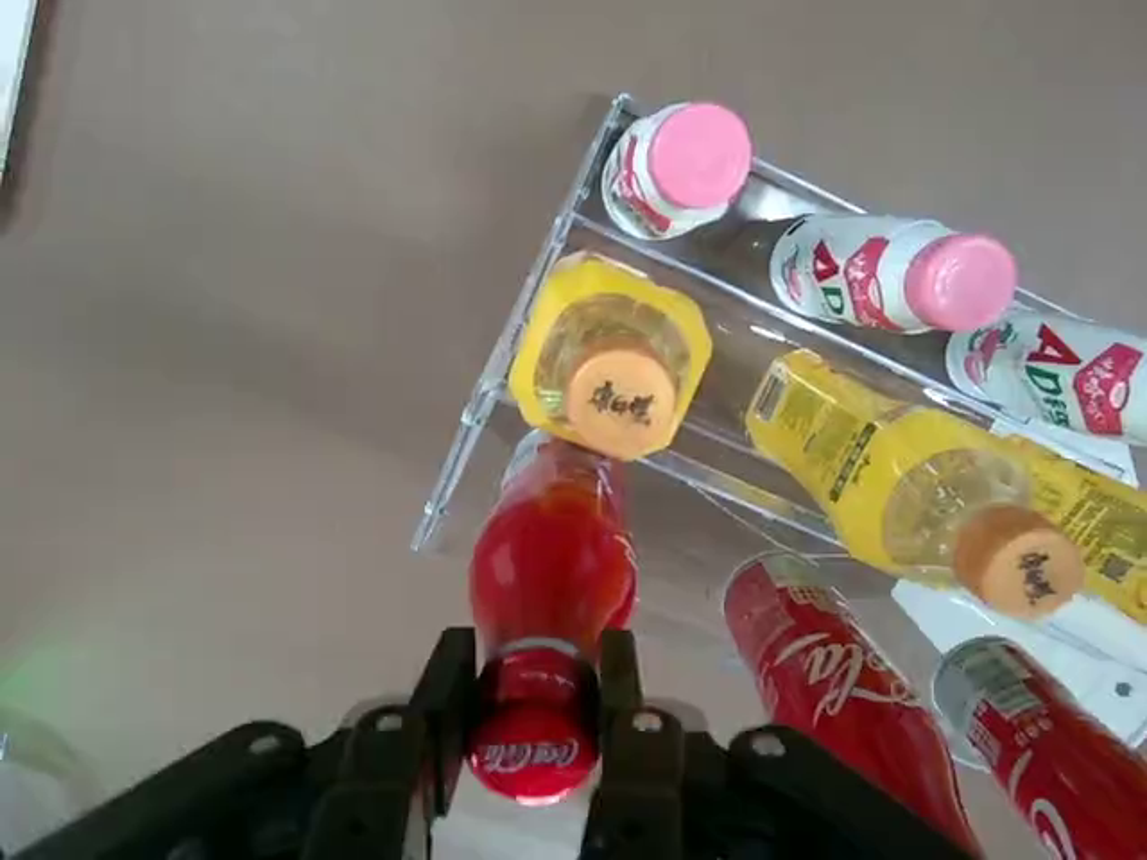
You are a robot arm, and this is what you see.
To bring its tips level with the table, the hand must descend 14 inches.
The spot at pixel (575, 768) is 15 inches above the table.
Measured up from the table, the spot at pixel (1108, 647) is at 8 inches.
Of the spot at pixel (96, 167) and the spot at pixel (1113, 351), the spot at pixel (1113, 351) is higher.
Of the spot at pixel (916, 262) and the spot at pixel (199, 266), the spot at pixel (916, 262) is higher.
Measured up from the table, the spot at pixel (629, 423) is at 12 inches.
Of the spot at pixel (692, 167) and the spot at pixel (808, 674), the spot at pixel (808, 674) is higher.
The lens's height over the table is 19 inches.
